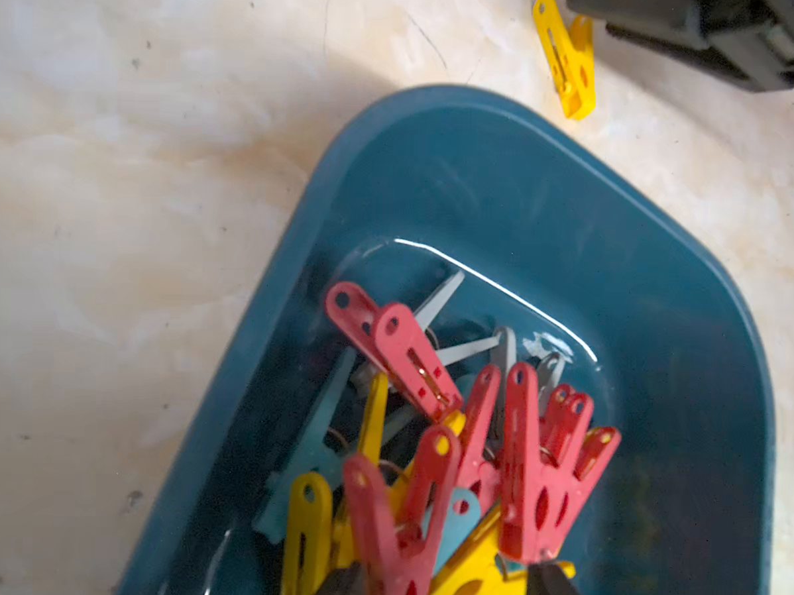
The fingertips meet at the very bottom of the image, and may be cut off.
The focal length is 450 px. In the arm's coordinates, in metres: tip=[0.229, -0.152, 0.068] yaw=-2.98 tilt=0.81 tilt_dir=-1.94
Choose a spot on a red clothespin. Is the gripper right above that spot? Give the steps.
Red clothespin: at (397, 564)
Where the gripper would land: (405, 566)
Error right in the image ≈ -0.003 m
Error up in the image ≈ 0.000 m
Image right, in the arm's axes = (cos(yaw), sin(yaw)) = (cos(-2.98), sin(-2.98)) = (-0.987, -0.161)
Image up, in the arm's axes = (-sin(yaw), cos(yaw)) = (0.161, -0.987)
Move = error right * image right + error up * image up = -0.003 * (-0.987, -0.161) + 0.000 * (0.161, -0.987) = (0.003, 0.000) m
Goal = tip + move = (0.229, -0.152) + (0.003, 0.000) = (0.232, -0.152) m
Length of the move = sqrt(0.003^2 + 0.000^2) = 0.003 m
Lined up (within 0.02 m)? 0.003 < 0.02, so yes
